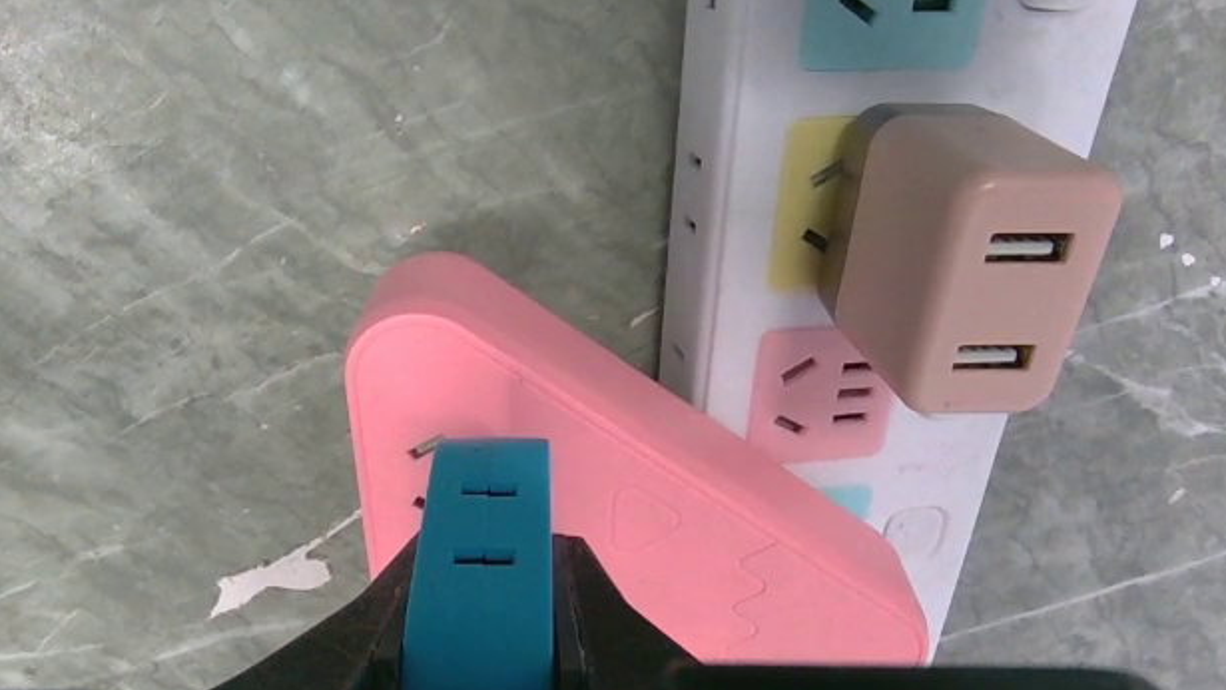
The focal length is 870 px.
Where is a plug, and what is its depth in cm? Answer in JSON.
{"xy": [977, 214], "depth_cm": 12.2}
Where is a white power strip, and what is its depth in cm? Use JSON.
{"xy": [1035, 78], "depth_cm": 16.1}
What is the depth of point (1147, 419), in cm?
25.3
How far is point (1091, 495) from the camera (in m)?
0.265
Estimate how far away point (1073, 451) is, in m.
0.254
